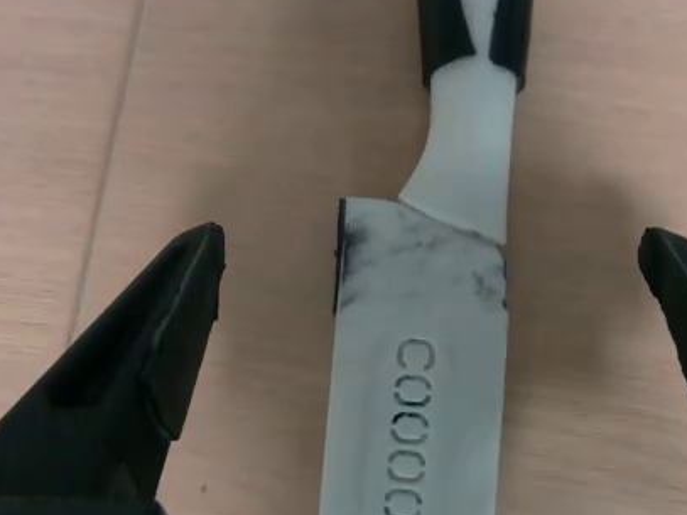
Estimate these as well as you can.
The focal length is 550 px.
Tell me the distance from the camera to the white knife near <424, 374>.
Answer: 13.0 cm or so.
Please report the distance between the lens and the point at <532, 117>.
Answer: I'd say 15.4 cm.
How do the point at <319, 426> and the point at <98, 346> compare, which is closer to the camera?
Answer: That would be the point at <98, 346>.
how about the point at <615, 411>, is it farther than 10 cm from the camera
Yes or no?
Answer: yes
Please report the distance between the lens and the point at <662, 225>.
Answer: Around 14.5 cm.
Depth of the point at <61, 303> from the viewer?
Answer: 15.8 cm or so.
